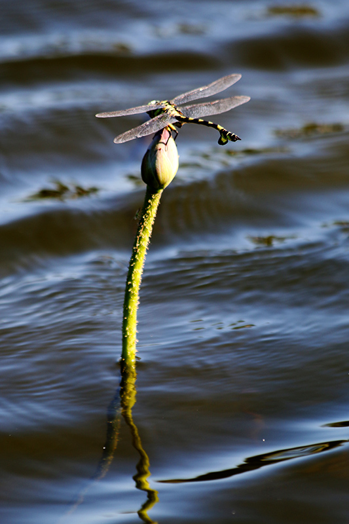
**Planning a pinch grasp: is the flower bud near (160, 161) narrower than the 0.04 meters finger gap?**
Yes

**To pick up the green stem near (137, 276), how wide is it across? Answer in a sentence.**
To fit around the green stem near (137, 276), the fingers should spread 0.007 meters.

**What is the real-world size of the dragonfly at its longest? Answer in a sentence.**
The longest visible dimension of the dragonfly is 0.081 meters.

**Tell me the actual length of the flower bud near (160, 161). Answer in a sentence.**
The actual length of the flower bud near (160, 161) is close to 0.031 meters.

